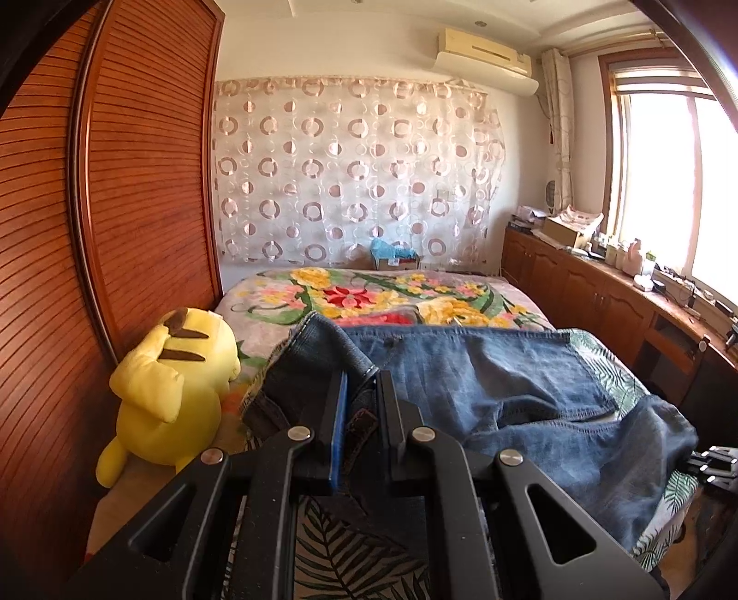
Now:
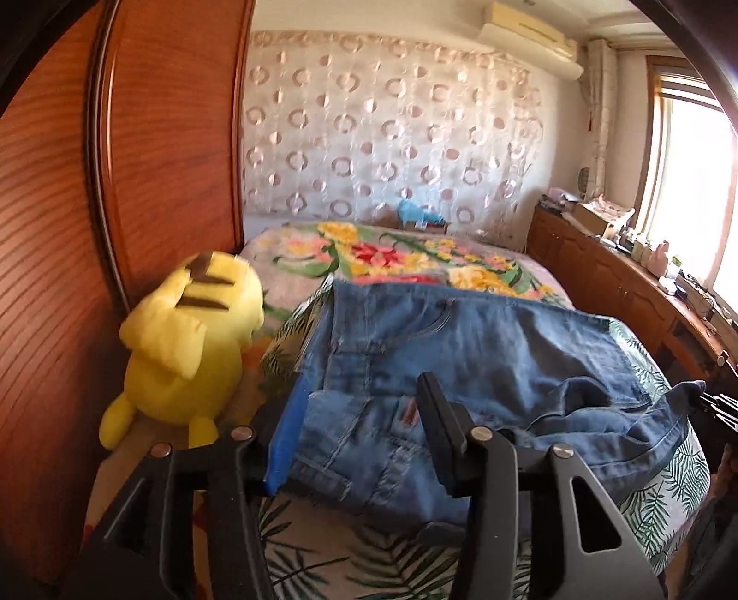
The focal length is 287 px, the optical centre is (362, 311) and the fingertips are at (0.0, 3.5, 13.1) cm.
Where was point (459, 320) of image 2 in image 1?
[403, 355]
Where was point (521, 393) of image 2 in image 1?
[460, 417]
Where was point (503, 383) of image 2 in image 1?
[442, 409]
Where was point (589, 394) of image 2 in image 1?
[533, 411]
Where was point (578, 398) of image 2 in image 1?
[520, 416]
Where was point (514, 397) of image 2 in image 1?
[452, 420]
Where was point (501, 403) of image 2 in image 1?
[438, 426]
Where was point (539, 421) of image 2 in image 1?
[469, 441]
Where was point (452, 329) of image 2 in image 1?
[395, 365]
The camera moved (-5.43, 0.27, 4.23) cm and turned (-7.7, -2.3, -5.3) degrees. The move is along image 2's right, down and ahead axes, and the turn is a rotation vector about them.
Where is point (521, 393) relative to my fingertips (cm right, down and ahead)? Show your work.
Same point in image 1: (460, 417)
Lens distortion: too large to triangulate
Estimated depth ≈ 25.6 cm
Right of the camera ≈ 16.6 cm
Down from the camera ≈ 8.6 cm
Offset = (right, down, depth) − fingertips = (16.6, 8.6, 25.6) − (0.0, 3.5, 13.1) = (16.6, 5.1, 12.5) cm
Between the fingers? no
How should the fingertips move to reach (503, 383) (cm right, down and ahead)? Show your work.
Same point in image 1: (442, 409)
Lens distortion: too large to triangulate
Estimated depth ≈ 26.9 cm
Right of the camera ≈ 14.9 cm
Down from the camera ≈ 7.6 cm
Offset = (right, down, depth) − fingertips = (14.9, 7.6, 26.9) − (0.0, 3.5, 13.1) = (14.9, 4.1, 13.8) cm
Between the fingers? no
